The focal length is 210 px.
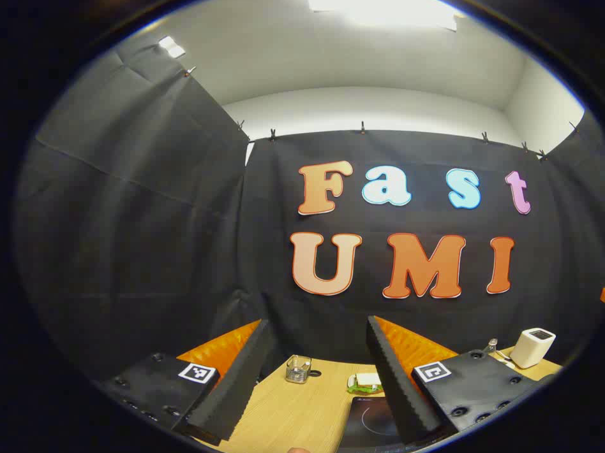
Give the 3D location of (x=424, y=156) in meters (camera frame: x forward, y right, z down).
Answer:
(0.852, 0.615, -0.414)

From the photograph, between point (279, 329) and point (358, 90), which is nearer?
point (279, 329)

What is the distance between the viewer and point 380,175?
91.0cm

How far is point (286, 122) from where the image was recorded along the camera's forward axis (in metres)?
2.166

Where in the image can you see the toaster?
(532, 346)

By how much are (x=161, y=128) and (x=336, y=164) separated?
0.846m

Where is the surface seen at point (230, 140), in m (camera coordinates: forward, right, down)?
(0.987, -0.406, -0.539)

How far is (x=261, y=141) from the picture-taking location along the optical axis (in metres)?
1.206

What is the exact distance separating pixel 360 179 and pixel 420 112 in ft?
5.701

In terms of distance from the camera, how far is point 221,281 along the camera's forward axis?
2.859 feet

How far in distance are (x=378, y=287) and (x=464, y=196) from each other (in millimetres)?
638

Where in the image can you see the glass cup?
[298,368]

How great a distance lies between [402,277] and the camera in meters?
0.763

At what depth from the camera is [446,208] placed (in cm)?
75.3

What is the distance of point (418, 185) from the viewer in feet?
2.716

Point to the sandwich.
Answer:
[365, 381]

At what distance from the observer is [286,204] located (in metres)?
1.051

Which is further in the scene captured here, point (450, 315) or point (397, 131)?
point (397, 131)

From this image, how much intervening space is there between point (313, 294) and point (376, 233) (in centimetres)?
43.1

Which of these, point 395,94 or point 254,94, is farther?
point 254,94

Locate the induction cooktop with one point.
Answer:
[368, 421]
